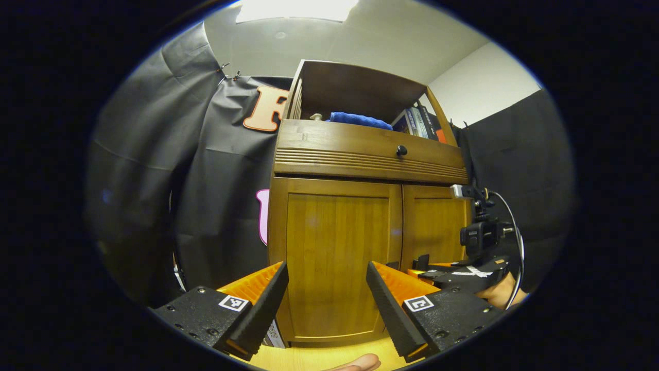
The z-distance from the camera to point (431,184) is 35 cm.
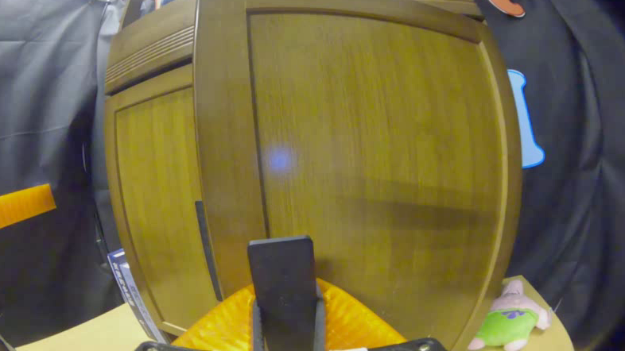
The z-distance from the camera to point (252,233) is 14 cm.
